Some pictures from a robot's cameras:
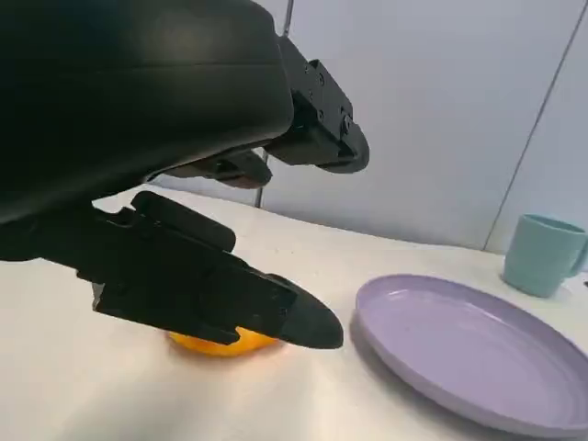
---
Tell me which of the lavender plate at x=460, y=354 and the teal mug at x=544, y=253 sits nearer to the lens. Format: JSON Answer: {"value": "lavender plate"}
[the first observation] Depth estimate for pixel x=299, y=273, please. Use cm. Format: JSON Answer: {"value_cm": 40.3}
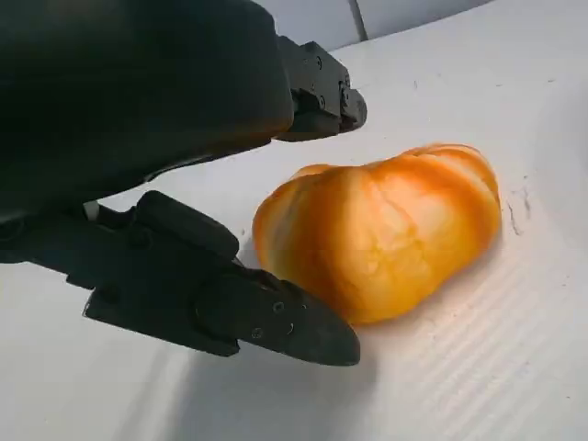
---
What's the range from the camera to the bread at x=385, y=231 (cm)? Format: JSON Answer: {"value_cm": 12.5}
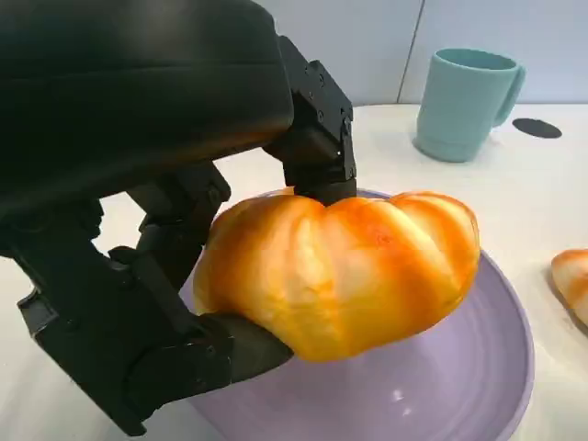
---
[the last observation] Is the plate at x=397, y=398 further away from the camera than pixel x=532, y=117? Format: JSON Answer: {"value": false}
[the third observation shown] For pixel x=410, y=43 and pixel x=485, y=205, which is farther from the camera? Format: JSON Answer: {"value": "pixel x=410, y=43"}
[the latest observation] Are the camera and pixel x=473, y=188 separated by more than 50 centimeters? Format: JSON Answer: {"value": false}
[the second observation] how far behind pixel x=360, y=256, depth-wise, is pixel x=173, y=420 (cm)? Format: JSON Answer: {"value_cm": 2.3}
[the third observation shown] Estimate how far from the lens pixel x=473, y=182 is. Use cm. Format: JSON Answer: {"value_cm": 34.3}
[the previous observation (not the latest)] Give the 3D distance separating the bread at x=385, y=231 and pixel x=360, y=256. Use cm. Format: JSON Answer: {"value_cm": 1.2}
